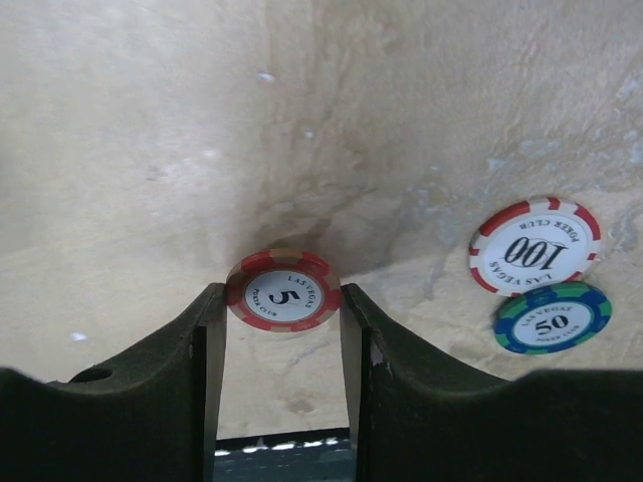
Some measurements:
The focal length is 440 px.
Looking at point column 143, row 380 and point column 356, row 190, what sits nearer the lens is point column 143, row 380.
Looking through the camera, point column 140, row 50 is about 11 cm away.
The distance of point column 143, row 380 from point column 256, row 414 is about 17 cm.
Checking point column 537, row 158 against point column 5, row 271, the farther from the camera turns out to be point column 5, row 271.
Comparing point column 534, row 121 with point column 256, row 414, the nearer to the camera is point column 534, row 121.
